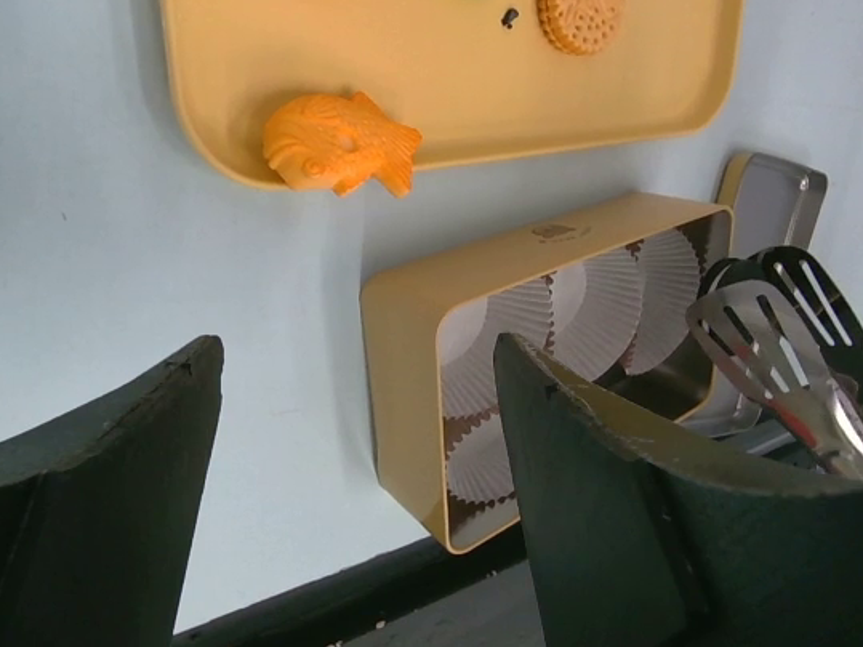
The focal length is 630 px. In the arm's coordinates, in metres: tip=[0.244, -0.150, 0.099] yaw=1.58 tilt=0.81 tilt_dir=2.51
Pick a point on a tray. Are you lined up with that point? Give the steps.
Tray: at (260, 36)
Going straight down, the gripper lands at: (224, 268)
Error right in the picture ≈ 0.015 m
Error up in the picture ≈ 0.079 m
Picture right, in the arm's axes = (cos(yaw), sin(yaw)) = (cos(1.58), sin(1.58)) = (-0.009, 1.000)
Picture up, in the arm's axes = (-sin(yaw), cos(yaw)) = (-1.000, -0.009)
Move = error right × picture right + error up × picture up = 0.015 × (-0.009, 1.000) + 0.079 × (-1.000, -0.009) = (-0.079, 0.014) m
Goal = tip + move = (0.244, -0.150) + (-0.079, 0.014) = (0.165, -0.136) m
Length of the move = √((-0.079)² + 0.014²) = 0.080 m
Lined up (within 0.02 m)? 0.080 ≥ 0.02, so no
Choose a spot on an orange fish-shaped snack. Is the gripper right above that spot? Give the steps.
Orange fish-shaped snack: at (324, 141)
Going straight down, the gripper lands at: (224, 268)
Error right in the picture ≈ 0.026 m
Error up in the picture ≈ 0.045 m
Picture right, in the arm's axes = (cos(yaw), sin(yaw)) = (cos(1.58), sin(1.58)) = (-0.009, 1.000)
Picture up, in the arm's axes = (-sin(yaw), cos(yaw)) = (-1.000, -0.009)
Move = error right × picture right + error up × picture up = 0.026 × (-0.009, 1.000) + 0.045 × (-1.000, -0.009) = (-0.045, 0.026) m
Goal = tip + move = (0.244, -0.150) + (-0.045, 0.026) = (0.199, -0.124) m
Length of the move = √((-0.045)² + 0.026²) = 0.052 m
Lined up (within 0.02 m)? 0.052 ≥ 0.02, so no
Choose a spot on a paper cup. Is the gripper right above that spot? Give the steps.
Paper cup: at (666, 257)
Going straight down, the gripper lands at: (224, 268)
Error right in the picture ≈ 0.239 m
Error up in the picture ≈ -0.024 m
Picture right, in the arm's axes = (cos(yaw), sin(yaw)) = (cos(1.58), sin(1.58)) = (-0.009, 1.000)
Picture up, in the arm's axes = (-sin(yaw), cos(yaw)) = (-1.000, -0.009)
Move = error right × picture right + error up × picture up = 0.239 × (-0.009, 1.000) + (-0.024) × (-1.000, -0.009) = (0.022, 0.239) m
Goal = tip + move = (0.244, -0.150) + (0.022, 0.239) = (0.266, 0.089) m
Length of the move = √(0.022² + 0.239²) = 0.240 m
Lined up (within 0.02 m)? 0.240 ≥ 0.02, so no
